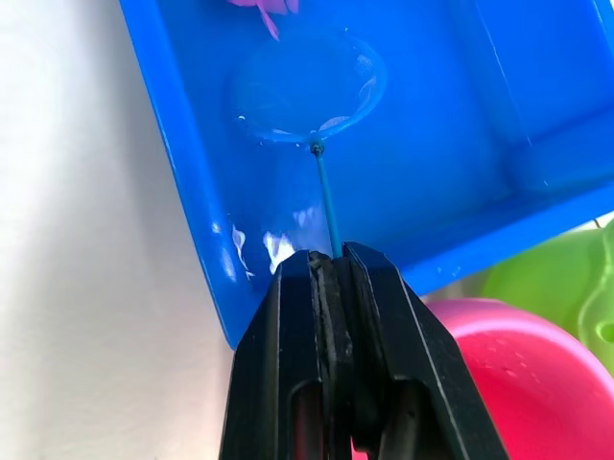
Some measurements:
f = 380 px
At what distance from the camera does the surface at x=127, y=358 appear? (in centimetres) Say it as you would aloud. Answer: Sixteen centimetres
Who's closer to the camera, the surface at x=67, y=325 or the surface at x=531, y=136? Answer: The surface at x=67, y=325
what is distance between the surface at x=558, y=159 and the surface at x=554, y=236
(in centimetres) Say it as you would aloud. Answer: Six centimetres
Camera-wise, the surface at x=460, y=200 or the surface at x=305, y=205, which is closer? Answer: The surface at x=305, y=205
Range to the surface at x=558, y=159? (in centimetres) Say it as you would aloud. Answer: Nineteen centimetres
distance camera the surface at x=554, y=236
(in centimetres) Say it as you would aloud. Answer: Fifteen centimetres
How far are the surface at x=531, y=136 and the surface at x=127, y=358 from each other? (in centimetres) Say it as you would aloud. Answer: Twenty-three centimetres
